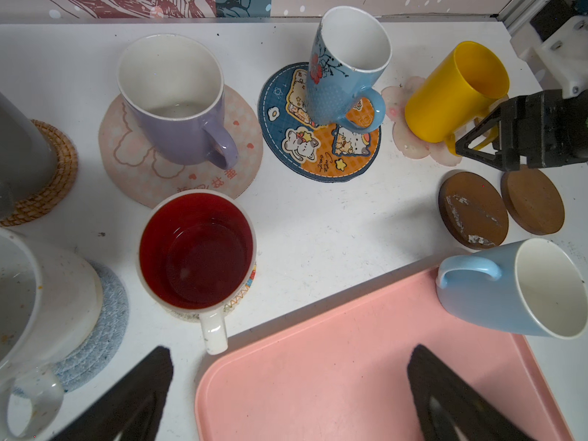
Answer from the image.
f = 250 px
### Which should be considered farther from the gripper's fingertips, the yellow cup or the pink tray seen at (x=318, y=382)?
The yellow cup.

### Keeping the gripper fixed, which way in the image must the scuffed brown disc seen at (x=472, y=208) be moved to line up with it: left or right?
Left.

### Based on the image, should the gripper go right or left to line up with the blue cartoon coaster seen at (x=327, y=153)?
Right.

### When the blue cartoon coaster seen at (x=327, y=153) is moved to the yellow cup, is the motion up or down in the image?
Up.

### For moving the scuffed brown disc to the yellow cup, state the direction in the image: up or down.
Up.

